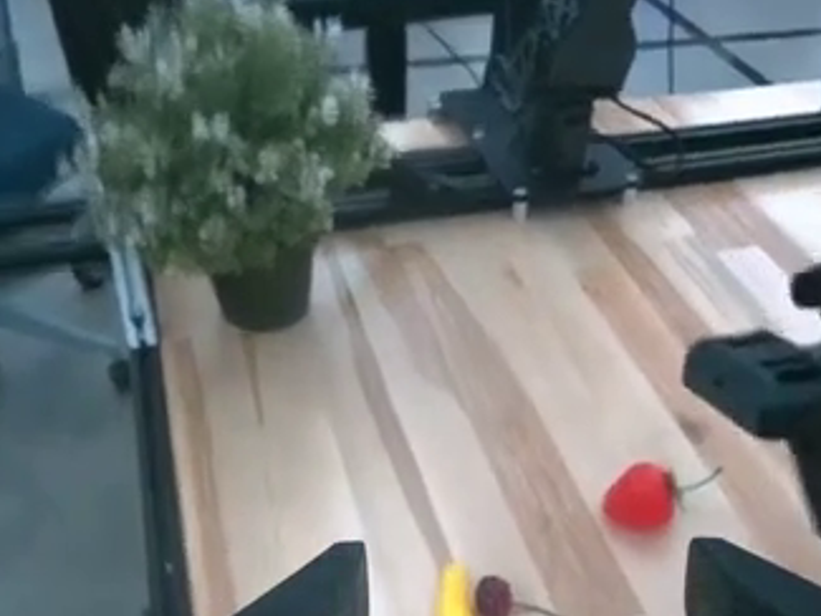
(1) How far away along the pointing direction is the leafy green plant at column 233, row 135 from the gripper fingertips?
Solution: Looks like 38.2 cm.
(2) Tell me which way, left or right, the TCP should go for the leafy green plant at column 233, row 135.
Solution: The answer is left.
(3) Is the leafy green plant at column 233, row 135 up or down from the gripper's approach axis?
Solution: It's up in the gripper's frame.
